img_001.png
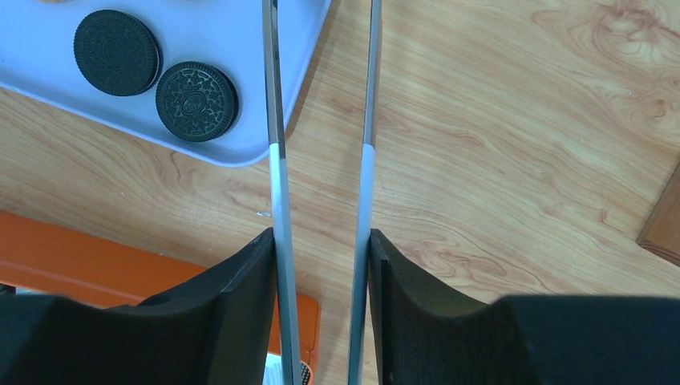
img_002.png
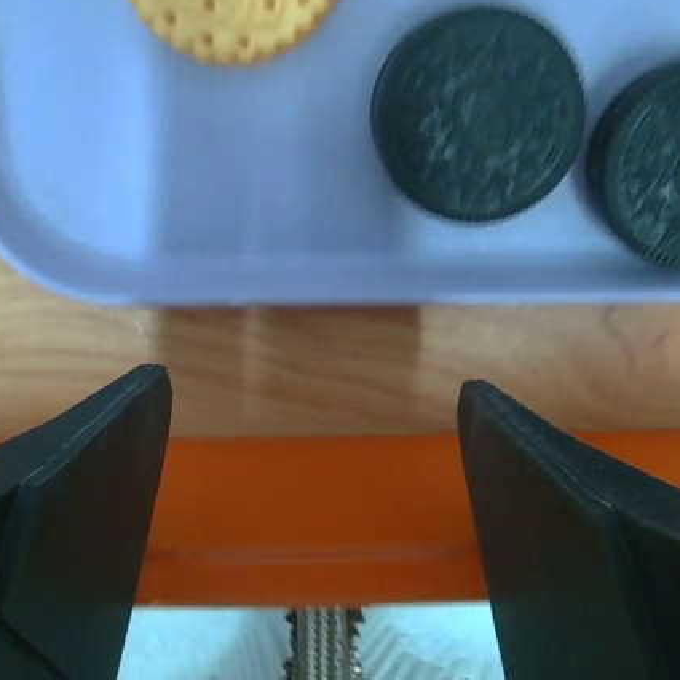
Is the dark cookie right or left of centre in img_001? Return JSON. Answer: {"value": "left"}
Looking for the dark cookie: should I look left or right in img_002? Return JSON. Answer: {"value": "right"}
